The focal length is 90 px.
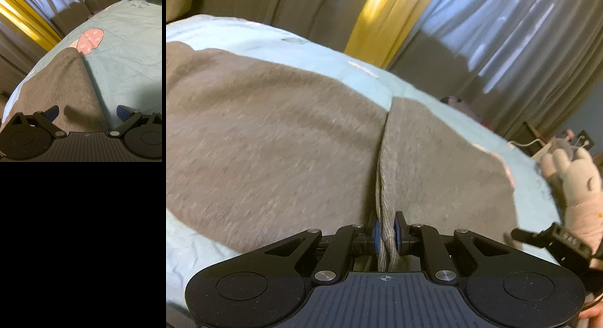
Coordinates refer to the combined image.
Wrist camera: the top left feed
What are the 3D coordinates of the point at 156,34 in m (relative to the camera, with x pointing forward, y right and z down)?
(0.140, 0.171, -0.112)

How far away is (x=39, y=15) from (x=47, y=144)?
1.137 meters

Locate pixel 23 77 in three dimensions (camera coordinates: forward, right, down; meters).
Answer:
(1.189, -0.853, -0.058)

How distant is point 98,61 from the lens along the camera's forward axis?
0.206m

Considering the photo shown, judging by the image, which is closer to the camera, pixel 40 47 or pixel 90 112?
pixel 90 112

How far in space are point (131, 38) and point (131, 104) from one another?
6.03 inches

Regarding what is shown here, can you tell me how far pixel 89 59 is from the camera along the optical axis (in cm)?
22.4

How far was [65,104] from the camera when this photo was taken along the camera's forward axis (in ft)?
0.492

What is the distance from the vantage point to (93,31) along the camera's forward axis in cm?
28.4

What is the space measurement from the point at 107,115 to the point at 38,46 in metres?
1.184

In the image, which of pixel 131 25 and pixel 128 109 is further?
pixel 131 25

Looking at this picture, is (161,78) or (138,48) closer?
(161,78)

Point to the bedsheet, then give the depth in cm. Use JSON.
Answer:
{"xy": [136, 56], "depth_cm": 15.8}

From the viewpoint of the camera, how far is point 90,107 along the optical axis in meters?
0.125

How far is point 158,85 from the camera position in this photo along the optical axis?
111 mm

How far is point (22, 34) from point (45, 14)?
36.7 centimetres

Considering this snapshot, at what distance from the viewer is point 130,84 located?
0.481ft

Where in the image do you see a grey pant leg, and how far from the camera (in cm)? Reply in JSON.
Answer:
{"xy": [61, 87], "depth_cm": 17.3}

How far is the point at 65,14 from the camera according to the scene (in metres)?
0.851
